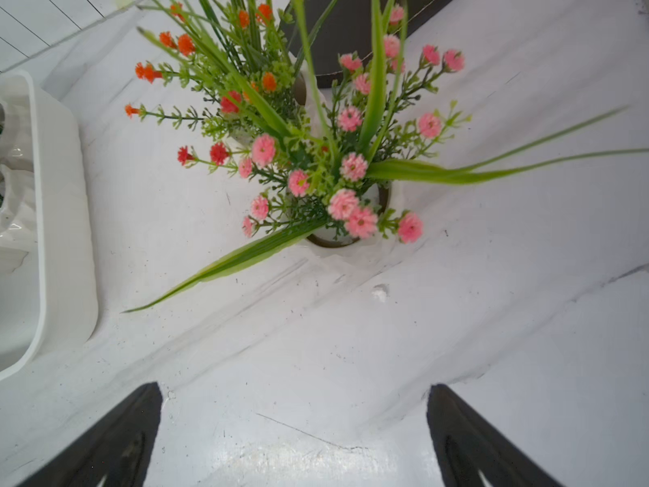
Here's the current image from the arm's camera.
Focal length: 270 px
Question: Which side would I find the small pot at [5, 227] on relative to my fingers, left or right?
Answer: Left

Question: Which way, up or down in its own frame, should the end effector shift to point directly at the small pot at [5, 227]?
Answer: Down

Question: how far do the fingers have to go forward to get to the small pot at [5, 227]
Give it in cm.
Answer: Around 20.4 cm

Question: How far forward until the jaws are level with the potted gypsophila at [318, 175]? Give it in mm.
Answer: Around 48 mm

